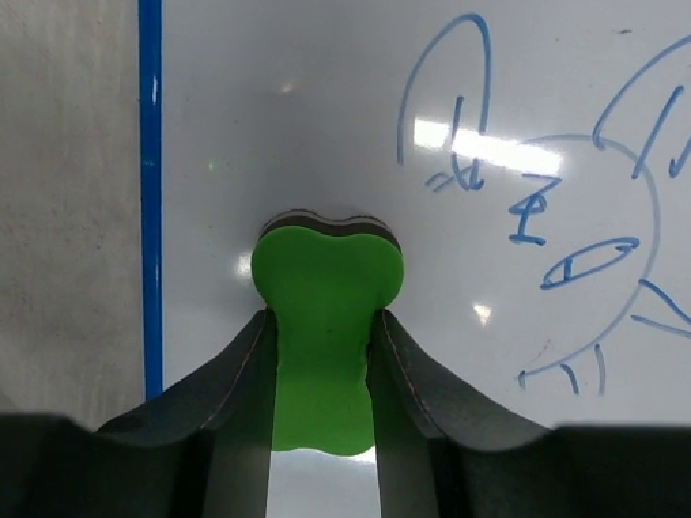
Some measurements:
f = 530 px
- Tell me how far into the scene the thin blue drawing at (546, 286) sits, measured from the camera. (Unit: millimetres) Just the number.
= 167
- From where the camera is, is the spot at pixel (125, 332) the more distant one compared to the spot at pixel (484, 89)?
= yes
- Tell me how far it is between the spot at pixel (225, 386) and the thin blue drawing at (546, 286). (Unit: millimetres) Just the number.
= 114
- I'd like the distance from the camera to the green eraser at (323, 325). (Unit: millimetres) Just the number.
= 143
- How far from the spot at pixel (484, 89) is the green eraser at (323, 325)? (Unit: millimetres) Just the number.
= 78
